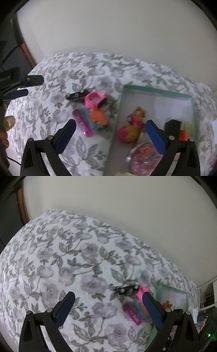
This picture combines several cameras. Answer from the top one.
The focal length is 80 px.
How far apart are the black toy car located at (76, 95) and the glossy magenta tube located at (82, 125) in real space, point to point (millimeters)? approx. 79 mm
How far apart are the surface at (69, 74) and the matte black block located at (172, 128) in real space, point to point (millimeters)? approx. 379 mm
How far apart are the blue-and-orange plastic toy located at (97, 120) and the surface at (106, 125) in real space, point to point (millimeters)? approx. 28 mm
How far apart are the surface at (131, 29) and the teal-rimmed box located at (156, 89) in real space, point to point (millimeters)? approx. 261 mm
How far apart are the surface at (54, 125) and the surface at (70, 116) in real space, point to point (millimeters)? approx. 62 mm
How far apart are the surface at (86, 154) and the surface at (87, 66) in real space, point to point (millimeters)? approx. 314 mm
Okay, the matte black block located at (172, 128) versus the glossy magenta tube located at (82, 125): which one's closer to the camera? the matte black block
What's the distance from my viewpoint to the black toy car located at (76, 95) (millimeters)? approx. 211 mm
